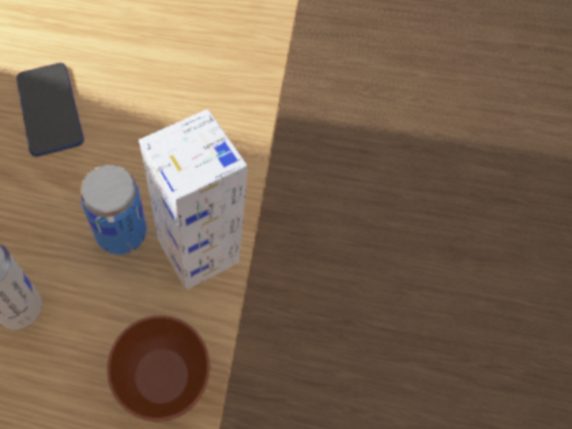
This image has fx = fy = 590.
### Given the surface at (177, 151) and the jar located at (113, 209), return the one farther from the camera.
jar located at (113, 209)

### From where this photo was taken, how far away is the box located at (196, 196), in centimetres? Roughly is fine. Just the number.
52

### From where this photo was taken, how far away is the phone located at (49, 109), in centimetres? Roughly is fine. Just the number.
78

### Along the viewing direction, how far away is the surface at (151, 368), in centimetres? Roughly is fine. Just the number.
64

